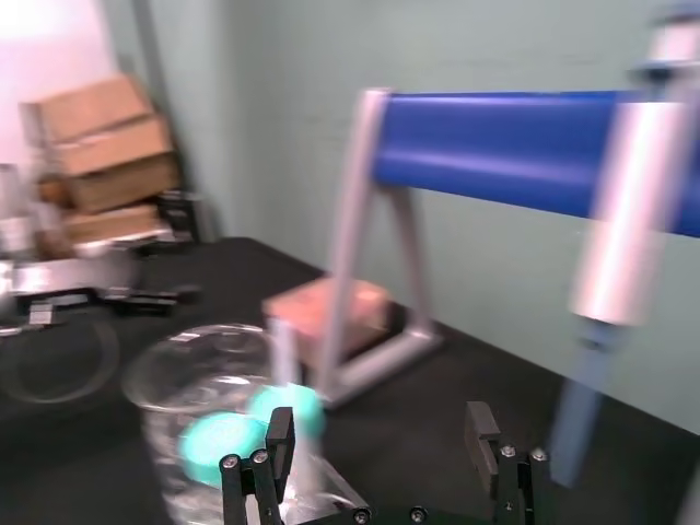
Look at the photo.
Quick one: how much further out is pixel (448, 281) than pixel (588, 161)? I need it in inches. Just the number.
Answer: 24.9
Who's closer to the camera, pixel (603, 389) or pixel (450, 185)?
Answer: pixel (450, 185)
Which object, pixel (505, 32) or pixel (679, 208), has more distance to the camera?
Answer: pixel (505, 32)
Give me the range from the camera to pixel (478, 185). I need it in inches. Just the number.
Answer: 11.2
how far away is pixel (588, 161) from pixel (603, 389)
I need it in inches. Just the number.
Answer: 22.8
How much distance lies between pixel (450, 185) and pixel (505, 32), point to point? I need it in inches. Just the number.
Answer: 18.5
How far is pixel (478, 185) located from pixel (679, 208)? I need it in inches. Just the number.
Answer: 4.4
